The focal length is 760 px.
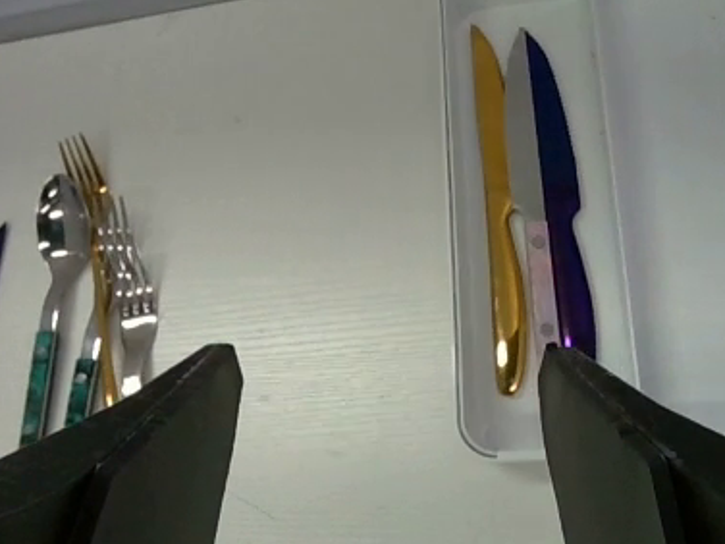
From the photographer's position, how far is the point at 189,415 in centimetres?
11.8

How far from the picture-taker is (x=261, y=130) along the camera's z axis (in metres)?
0.472

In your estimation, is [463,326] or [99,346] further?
[99,346]

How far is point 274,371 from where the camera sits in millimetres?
424

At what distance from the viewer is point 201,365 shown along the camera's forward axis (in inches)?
5.18

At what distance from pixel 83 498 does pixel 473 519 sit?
319 millimetres

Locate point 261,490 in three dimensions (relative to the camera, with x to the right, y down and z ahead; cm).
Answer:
(-5.3, 11.6, 40.7)

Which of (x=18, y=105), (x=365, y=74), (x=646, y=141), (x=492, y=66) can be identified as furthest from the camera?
(x=18, y=105)

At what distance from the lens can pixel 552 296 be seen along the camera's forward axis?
1.259 ft

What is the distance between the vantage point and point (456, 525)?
374 mm

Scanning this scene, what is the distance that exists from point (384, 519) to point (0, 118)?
383 mm

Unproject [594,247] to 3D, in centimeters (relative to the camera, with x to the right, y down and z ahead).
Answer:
(12.0, -1.2, 38.9)

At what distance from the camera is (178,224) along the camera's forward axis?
469 millimetres

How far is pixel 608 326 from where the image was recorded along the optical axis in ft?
1.234

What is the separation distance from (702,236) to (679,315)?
43mm

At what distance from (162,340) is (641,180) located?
0.927 ft

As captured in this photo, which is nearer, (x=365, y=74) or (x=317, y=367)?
(x=317, y=367)

